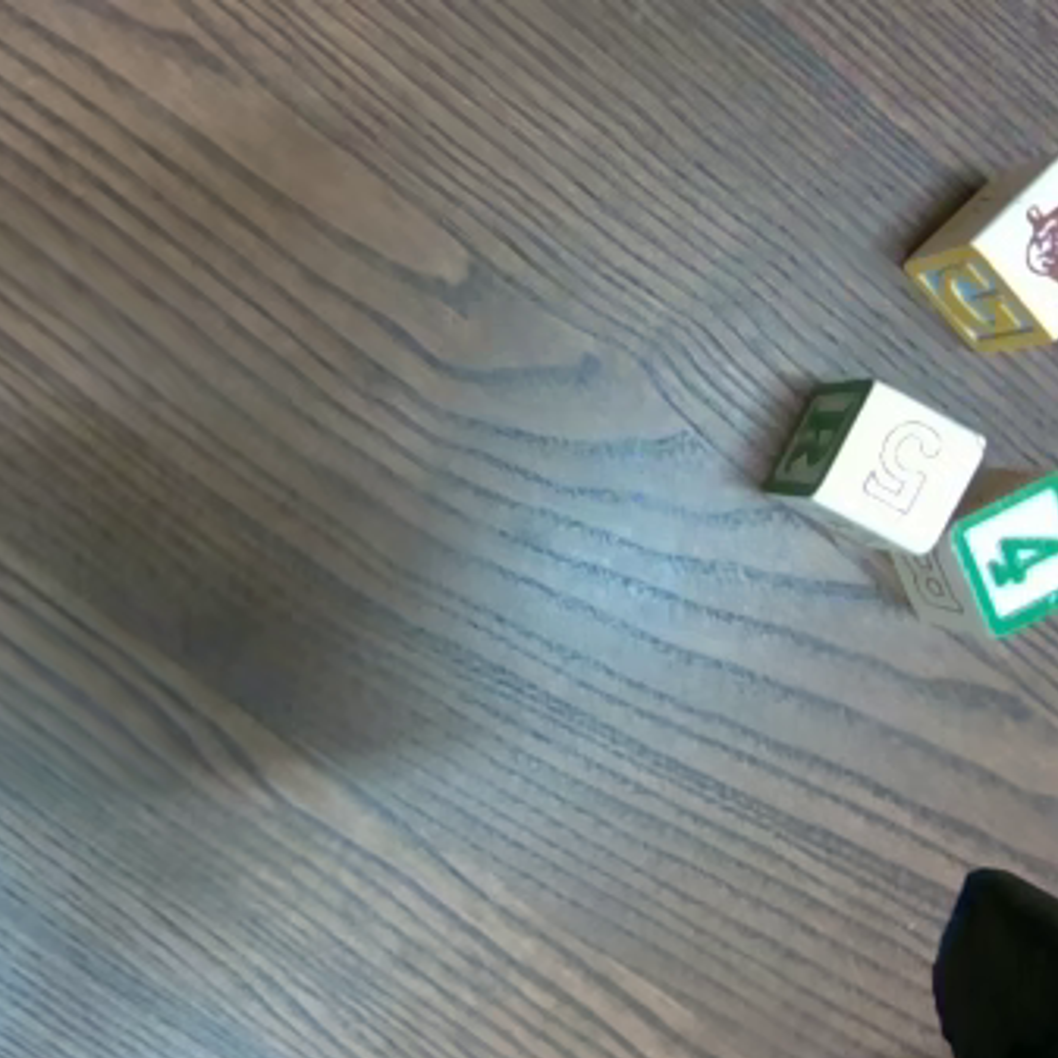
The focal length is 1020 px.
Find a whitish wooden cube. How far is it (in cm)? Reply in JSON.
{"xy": [877, 466], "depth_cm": 22.6}
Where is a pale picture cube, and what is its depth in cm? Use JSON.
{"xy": [1043, 240], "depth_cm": 22.2}
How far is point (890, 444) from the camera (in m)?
0.225
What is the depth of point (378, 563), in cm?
25.2
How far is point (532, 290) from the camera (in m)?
0.248
